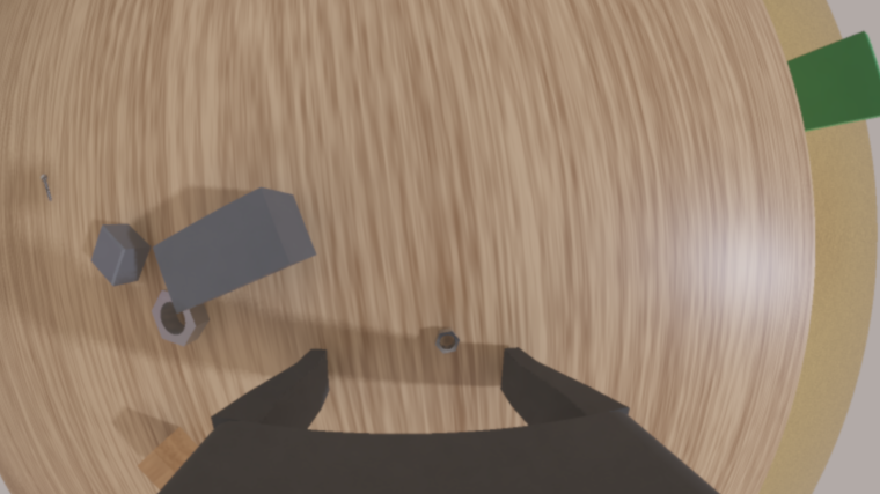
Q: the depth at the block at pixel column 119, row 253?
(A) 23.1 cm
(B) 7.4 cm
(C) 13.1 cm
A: (C) 13.1 cm
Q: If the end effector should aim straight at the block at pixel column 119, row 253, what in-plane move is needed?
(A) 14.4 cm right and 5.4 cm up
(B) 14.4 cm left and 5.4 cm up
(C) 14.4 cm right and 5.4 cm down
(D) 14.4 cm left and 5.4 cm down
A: (B) 14.4 cm left and 5.4 cm up
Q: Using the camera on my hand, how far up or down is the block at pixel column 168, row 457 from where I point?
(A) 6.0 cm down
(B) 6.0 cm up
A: (A) 6.0 cm down
